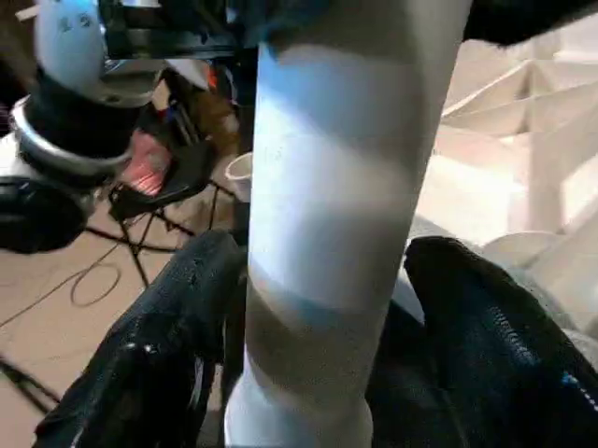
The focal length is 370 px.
Find a leg. Give the pixel, then the depth in millimetres. (Use "n/a" if it's out of view.) (336, 234), 80 millimetres
